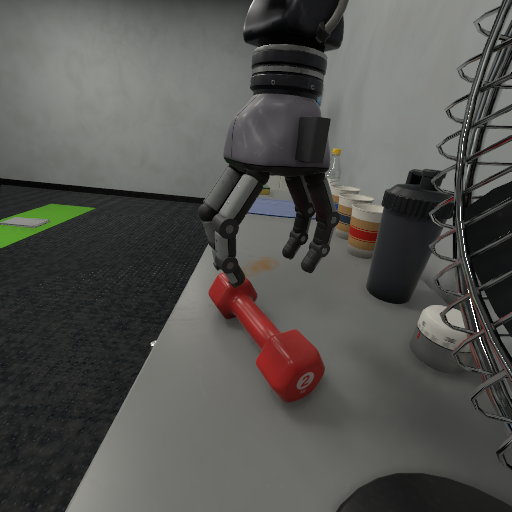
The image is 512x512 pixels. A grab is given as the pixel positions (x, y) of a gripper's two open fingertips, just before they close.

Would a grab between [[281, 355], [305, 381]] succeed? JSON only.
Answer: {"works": false, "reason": "too_narrow"}

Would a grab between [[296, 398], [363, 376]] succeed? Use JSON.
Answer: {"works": false, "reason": "slips"}

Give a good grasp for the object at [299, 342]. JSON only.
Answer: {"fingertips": [[245, 368], [331, 369]]}

